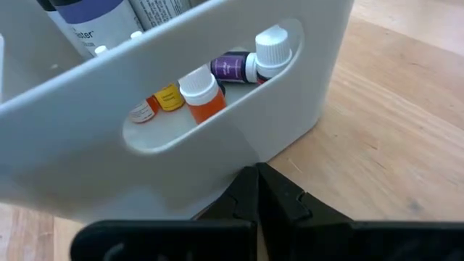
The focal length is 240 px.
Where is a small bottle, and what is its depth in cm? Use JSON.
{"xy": [200, 90], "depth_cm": 11.4}
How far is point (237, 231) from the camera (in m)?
0.04
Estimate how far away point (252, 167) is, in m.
0.10
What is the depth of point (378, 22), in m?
0.16
